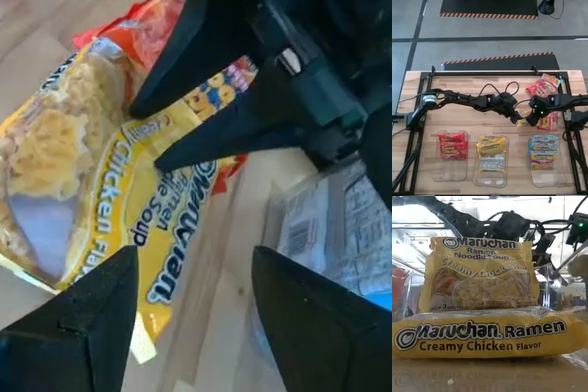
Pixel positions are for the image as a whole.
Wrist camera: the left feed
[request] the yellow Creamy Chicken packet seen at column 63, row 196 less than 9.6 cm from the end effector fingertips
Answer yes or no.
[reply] yes
